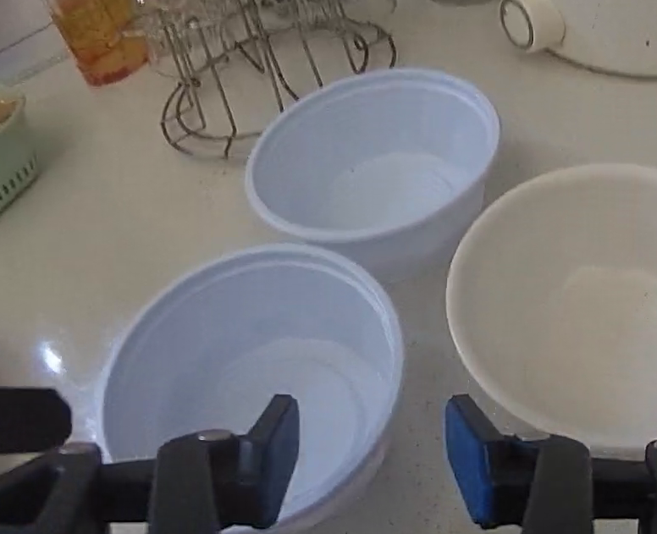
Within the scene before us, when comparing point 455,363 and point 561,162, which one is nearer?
point 455,363

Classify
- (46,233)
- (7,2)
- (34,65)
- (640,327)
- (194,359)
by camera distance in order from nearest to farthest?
(640,327) → (194,359) → (46,233) → (7,2) → (34,65)

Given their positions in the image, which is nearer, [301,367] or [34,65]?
[301,367]

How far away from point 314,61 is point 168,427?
28.2cm

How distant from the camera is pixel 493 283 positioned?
0.738ft

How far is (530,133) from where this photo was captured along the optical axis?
32.0 cm

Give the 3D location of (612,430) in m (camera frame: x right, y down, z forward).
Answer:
(0.102, 0.060, 0.205)

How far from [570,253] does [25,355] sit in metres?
0.29

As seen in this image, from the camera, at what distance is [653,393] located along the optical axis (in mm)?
208

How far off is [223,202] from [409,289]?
13.3cm

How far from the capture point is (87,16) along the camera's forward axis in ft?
1.59

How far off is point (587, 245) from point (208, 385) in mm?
166

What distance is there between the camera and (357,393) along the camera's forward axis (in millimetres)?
238

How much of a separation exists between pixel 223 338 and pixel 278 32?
27.5 cm

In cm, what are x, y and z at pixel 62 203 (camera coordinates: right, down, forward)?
(-18.7, -4.4, 41.1)

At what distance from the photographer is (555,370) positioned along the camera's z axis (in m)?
0.23

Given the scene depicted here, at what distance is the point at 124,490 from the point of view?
0.284ft

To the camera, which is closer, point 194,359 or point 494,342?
point 494,342

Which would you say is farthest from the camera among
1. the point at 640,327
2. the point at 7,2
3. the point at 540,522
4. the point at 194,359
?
the point at 7,2

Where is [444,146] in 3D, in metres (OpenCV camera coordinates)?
(0.060, -0.063, 0.318)

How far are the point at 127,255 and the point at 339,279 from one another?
16.8cm

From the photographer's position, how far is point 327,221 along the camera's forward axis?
0.32m

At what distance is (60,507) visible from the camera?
7.2 cm
